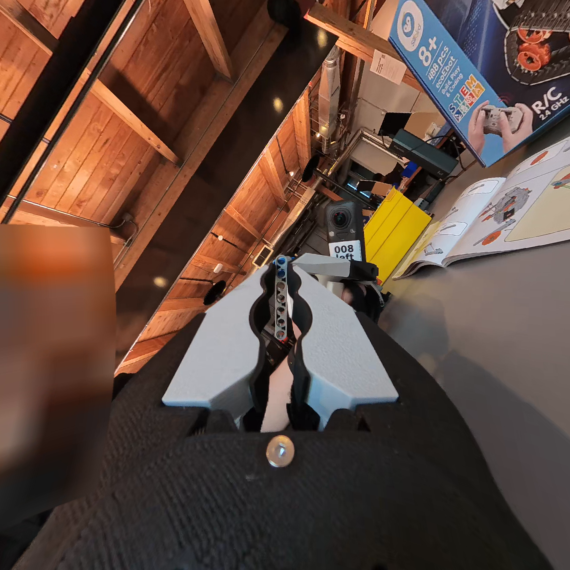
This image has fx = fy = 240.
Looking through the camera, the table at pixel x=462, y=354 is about 160 millimeters away.
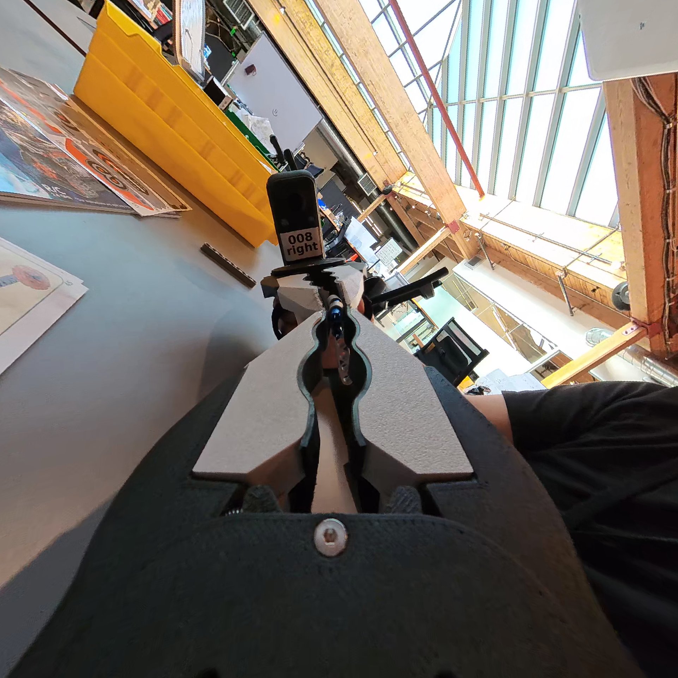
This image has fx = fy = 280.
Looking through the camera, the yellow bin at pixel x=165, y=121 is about 359 millimeters away.
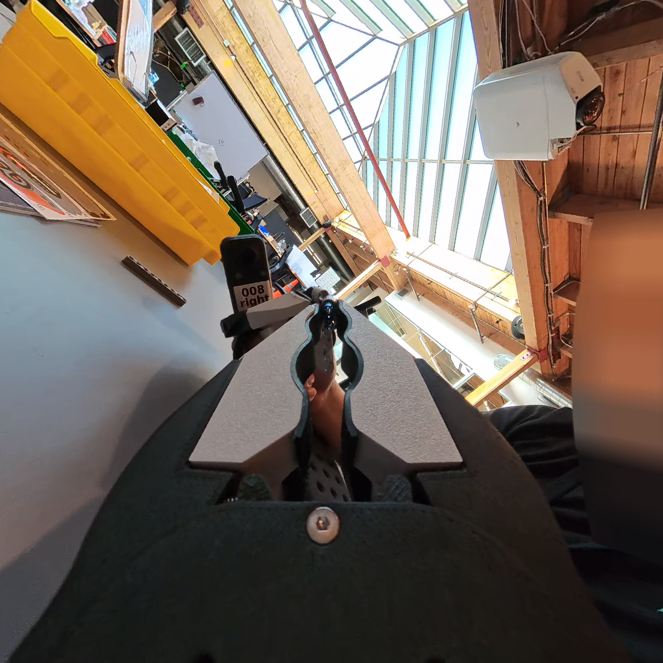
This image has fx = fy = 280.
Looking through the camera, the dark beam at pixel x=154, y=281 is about 300 millimeters away.
